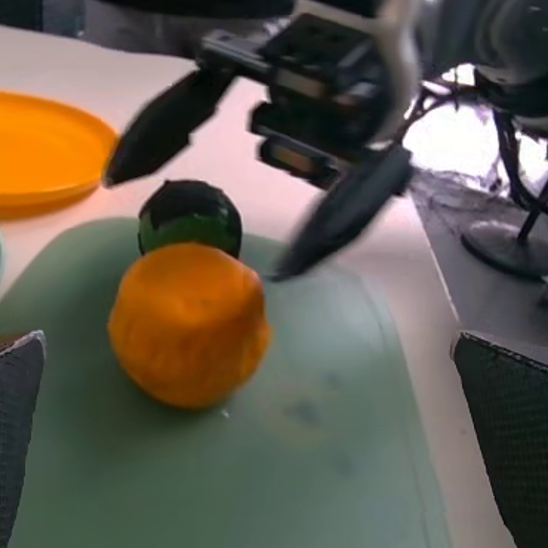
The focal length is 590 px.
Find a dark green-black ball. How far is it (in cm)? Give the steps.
Position in the image: (188, 218)
Opposite edges: (138, 217), (240, 218)
Apparent span = √((240 − 138)² + (218 − 217)²) = 102 px
True span ≈ 5.4 cm
Depth = focal length × true span / apparent span = 590 × 5.4 / 102 = 31.2 cm
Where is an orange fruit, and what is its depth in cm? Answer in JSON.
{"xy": [188, 325], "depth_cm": 22.3}
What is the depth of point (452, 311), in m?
0.36
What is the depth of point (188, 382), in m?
0.23
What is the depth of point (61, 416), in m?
0.24
